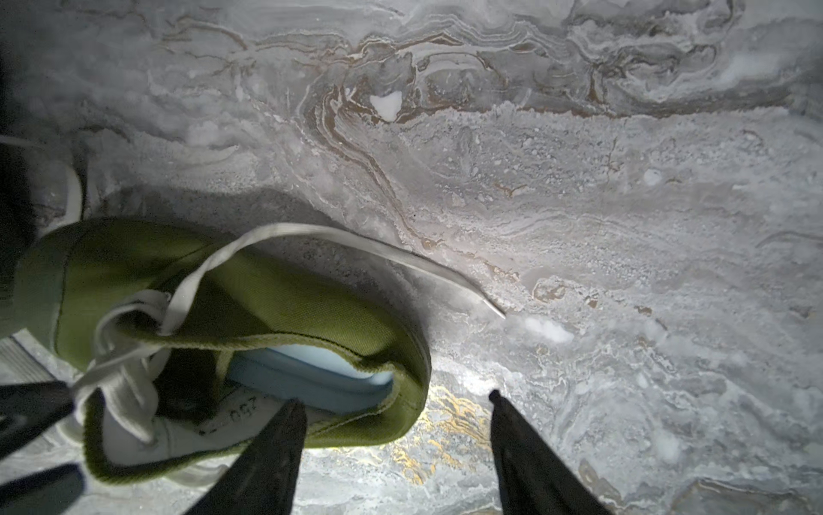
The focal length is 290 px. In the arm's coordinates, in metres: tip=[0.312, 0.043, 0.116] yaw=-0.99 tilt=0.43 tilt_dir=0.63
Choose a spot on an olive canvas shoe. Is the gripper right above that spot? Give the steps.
Olive canvas shoe: at (267, 303)
Where the gripper would land: (403, 344)
Error right in the picture ≈ -0.075 m
Error up in the picture ≈ 0.023 m
Picture right, in the arm's axes = (cos(yaw), sin(yaw)) = (cos(-0.99), sin(-0.99)) = (0.549, -0.836)
Picture up, in the arm's axes = (-sin(yaw), cos(yaw)) = (0.836, 0.549)
Move = error right * picture right + error up * picture up = -0.075 * (0.549, -0.836) + 0.023 * (0.836, 0.549) = (-0.022, 0.075) m
Goal = tip + move = (0.312, 0.043) + (-0.022, 0.075) = (0.290, 0.118) m
Length of the move = sqrt((-0.022)^2 + 0.075^2) = 0.078 m
Lined up (within 0.02 m)? 0.078 >= 0.02, so no
